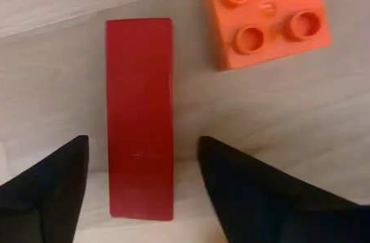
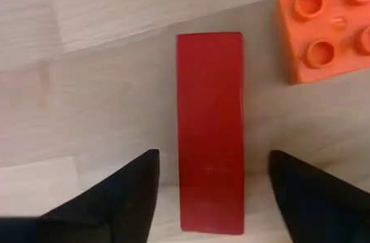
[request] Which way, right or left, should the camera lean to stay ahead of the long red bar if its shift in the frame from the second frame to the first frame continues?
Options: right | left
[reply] left
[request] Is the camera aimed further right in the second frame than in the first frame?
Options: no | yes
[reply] no
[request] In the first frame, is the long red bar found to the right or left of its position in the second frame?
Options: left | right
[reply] left
